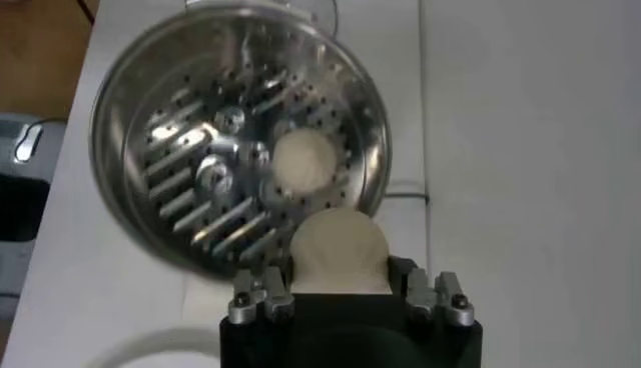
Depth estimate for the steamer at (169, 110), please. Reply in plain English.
I'd estimate 36.8 cm.
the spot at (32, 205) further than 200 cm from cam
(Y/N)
N
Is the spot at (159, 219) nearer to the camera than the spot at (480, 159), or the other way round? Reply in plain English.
Closer: the spot at (159, 219)
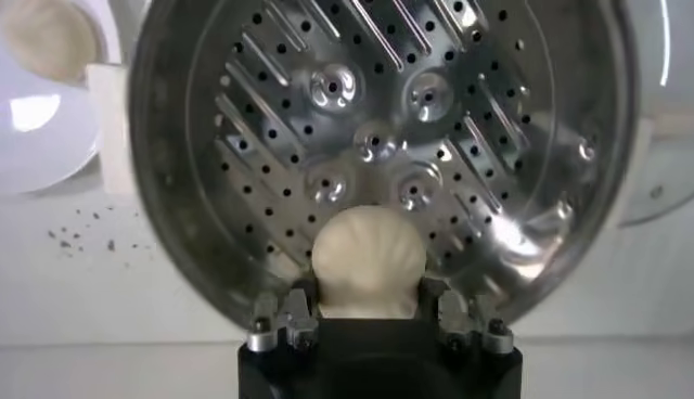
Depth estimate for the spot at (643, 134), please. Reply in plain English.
I'd estimate 23.3 cm.
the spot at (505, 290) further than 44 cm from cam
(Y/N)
N
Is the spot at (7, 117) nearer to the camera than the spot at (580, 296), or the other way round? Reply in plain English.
Closer: the spot at (7, 117)
